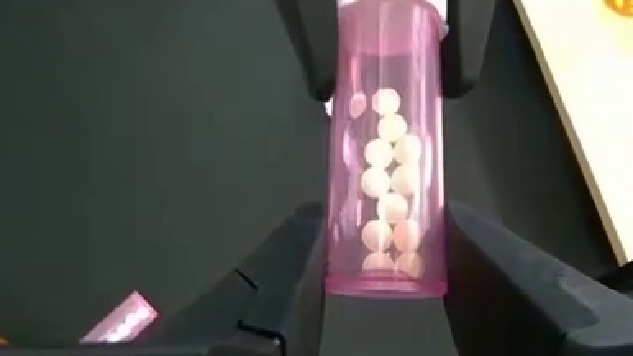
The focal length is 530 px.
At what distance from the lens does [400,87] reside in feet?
0.33

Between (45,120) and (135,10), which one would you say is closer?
(45,120)

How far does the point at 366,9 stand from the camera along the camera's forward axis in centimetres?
10.5

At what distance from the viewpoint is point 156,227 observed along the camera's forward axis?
1.329ft

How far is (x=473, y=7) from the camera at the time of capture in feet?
0.35

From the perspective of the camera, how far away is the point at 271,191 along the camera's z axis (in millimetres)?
415

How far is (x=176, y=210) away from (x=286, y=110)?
0.12 meters

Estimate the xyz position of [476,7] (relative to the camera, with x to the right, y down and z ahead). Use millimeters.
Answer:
(33, -36, 108)

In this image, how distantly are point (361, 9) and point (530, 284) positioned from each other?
0.06 metres

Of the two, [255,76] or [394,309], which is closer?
[394,309]

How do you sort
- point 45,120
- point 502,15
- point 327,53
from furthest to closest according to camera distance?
point 502,15
point 45,120
point 327,53

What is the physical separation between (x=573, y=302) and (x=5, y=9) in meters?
0.58

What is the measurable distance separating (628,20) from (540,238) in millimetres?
203

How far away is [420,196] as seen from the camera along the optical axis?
3.72 inches

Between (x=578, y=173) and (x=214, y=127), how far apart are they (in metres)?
0.29

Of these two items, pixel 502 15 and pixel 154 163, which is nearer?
pixel 154 163

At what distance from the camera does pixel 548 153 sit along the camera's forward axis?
1.382 feet

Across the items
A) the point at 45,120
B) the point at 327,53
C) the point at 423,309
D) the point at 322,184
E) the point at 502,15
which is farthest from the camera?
the point at 502,15

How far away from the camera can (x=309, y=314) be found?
0.08 metres

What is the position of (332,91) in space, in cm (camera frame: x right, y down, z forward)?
(0.3, -1.7, 10.6)

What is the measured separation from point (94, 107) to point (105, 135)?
0.105 ft

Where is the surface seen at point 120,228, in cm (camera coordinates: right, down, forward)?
(-14.4, 3.7, 40.5)

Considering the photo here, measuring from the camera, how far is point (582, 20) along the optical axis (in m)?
0.43
